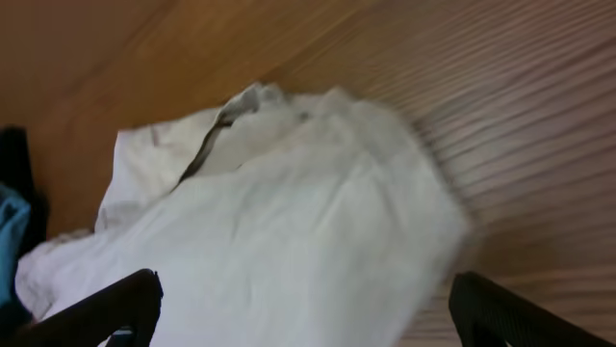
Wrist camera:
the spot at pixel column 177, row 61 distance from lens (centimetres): 37.1
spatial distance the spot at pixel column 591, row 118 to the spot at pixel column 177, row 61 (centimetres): 38.5
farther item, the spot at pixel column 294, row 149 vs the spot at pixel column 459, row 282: spot at pixel column 294, row 149
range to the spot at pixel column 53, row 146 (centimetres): 50.9
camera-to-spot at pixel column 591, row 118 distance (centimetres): 17.9
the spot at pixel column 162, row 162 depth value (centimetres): 32.3
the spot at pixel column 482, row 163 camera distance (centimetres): 20.5
